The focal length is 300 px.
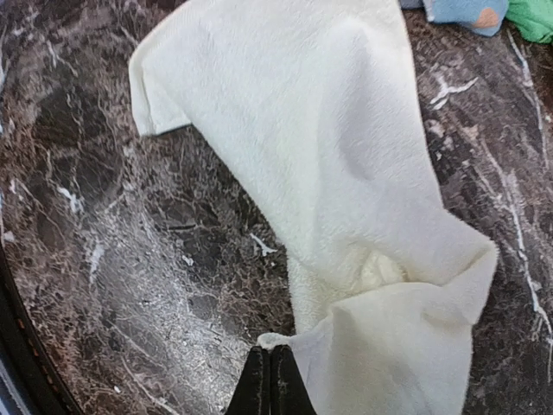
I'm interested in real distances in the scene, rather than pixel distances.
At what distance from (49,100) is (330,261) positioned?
0.253 m

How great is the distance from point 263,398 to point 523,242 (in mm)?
229

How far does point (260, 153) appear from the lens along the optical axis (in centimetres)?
16.6

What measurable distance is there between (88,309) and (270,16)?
228 millimetres

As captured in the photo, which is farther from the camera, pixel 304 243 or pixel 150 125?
pixel 150 125

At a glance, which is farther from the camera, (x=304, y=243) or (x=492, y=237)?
(x=492, y=237)

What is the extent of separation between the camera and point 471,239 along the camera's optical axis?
14.7 cm

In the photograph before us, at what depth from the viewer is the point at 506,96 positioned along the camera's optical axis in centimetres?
19.7

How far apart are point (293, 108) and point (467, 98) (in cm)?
15.6

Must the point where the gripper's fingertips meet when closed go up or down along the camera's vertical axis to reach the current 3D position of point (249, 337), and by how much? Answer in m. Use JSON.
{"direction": "down", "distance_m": 0.024}

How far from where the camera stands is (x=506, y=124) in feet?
0.627

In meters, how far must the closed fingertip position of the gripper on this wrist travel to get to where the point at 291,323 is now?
0.073

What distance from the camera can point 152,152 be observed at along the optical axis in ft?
0.602

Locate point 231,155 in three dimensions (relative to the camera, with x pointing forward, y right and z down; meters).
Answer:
(0.170, -0.022, -0.031)

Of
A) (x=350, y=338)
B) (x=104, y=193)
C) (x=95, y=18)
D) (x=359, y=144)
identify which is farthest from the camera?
(x=95, y=18)

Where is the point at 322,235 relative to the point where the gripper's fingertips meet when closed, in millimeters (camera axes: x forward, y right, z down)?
(55, 27, -38)

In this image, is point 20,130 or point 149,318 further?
point 20,130

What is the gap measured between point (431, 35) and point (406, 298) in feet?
0.744

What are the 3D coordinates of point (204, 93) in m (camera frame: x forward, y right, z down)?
(0.174, -0.040, -0.072)

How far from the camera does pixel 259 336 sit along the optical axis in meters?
0.162

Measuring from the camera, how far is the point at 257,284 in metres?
0.169

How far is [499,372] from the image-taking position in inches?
6.05

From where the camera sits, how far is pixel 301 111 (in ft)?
0.531

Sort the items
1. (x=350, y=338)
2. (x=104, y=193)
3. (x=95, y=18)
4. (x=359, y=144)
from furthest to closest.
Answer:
(x=95, y=18) → (x=104, y=193) → (x=359, y=144) → (x=350, y=338)

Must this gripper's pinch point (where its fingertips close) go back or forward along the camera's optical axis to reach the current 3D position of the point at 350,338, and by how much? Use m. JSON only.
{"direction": "forward", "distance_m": 0.041}

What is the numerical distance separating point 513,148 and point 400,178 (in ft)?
0.457

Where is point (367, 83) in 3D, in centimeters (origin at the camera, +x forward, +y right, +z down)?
(16.2, 6.0, -7.5)
